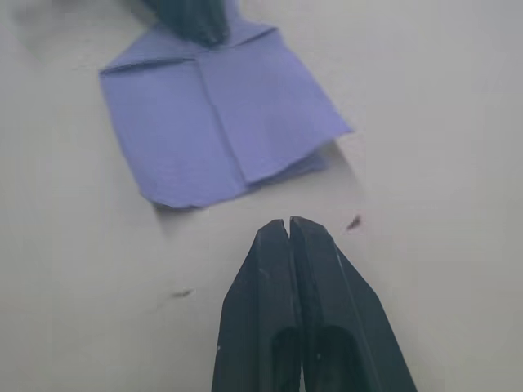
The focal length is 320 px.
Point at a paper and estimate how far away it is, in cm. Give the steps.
Location: (218, 122)
Edge pixels: (118, 137), (308, 73)
Apparent size = √((308 - 118)² + (137 - 73)²) = 200 px
True size ≈ 8.8 cm
Depth = focal length · true size / apparent size = 320 · 8.8 / 200 = 14.1 cm
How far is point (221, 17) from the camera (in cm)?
14.3
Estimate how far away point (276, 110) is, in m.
0.134
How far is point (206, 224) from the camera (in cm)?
11.7
